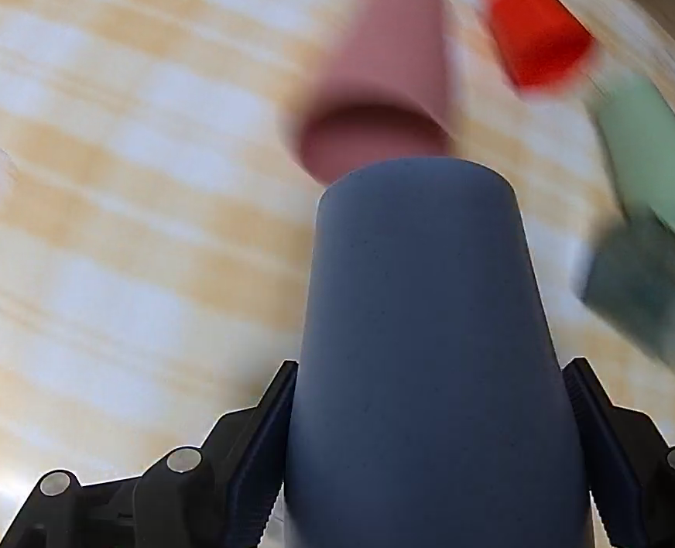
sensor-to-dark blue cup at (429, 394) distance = 8.2cm
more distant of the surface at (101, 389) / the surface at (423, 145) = the surface at (423, 145)
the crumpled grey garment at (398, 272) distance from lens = not visible
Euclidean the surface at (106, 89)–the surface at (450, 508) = 22.4cm
